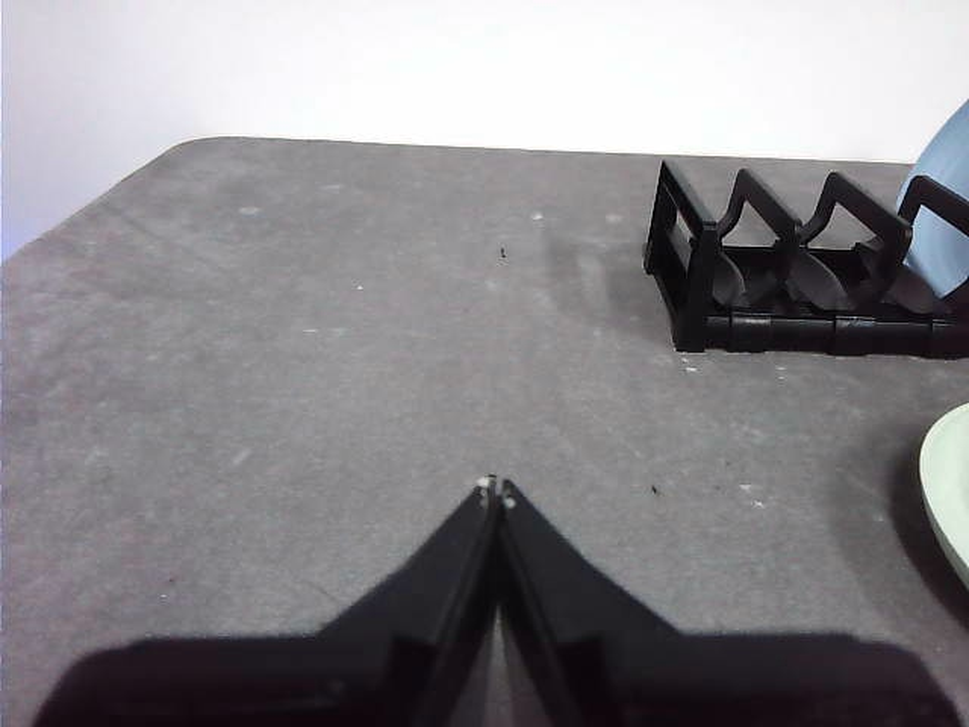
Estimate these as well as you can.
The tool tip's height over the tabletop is 127 mm.
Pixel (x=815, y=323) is 17 mm above the tabletop.
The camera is 223 mm above the tabletop.
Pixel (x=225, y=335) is 0 mm above the tabletop.
